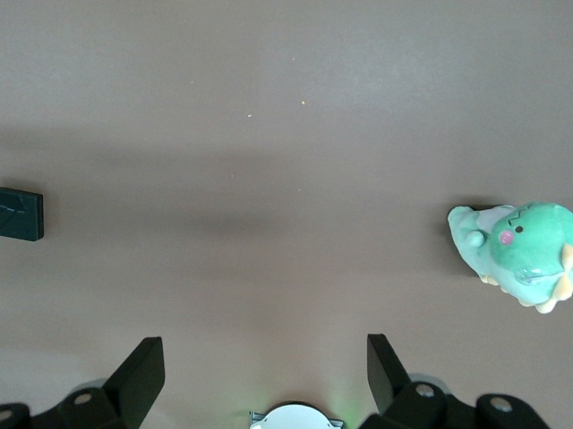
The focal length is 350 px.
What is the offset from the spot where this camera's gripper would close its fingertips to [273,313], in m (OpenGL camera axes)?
(-0.016, -0.115, -0.459)

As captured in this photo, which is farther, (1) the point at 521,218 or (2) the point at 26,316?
(2) the point at 26,316

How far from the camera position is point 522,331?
1.986ft

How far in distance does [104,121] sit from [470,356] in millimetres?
745

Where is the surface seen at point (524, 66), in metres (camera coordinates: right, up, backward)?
(0.332, 0.211, -0.484)

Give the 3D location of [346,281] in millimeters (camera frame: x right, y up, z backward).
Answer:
(99, -114, -597)

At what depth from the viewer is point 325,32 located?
1.595 feet

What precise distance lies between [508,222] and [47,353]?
832 mm

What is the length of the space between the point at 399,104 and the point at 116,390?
50.4 centimetres

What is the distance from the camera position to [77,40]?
0.506m

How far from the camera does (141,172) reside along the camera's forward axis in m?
0.560

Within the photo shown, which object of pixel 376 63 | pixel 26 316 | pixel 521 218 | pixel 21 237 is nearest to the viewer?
pixel 521 218

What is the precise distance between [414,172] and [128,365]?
1.637ft

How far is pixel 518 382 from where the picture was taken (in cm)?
63.7

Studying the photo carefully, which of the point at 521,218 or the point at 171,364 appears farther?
the point at 171,364

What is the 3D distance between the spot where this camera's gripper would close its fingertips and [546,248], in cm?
37.0

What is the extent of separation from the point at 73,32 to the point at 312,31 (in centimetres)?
34.9

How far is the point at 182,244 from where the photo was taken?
593mm

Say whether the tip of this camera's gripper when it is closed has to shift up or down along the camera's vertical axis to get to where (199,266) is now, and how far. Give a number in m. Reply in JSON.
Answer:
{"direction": "down", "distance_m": 0.029}

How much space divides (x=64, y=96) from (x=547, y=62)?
0.713 m

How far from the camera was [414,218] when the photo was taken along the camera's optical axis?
0.557 m

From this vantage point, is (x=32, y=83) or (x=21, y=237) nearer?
(x=32, y=83)

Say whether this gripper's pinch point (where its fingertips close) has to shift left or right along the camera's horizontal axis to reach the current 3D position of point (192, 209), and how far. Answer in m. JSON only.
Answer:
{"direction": "left", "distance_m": 0.149}

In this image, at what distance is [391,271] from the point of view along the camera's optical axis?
586 millimetres

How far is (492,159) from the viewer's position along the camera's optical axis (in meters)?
0.523

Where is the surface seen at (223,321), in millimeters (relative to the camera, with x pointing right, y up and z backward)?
(-120, -193, -633)

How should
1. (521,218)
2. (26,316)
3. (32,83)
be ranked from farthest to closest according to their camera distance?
(26,316), (32,83), (521,218)
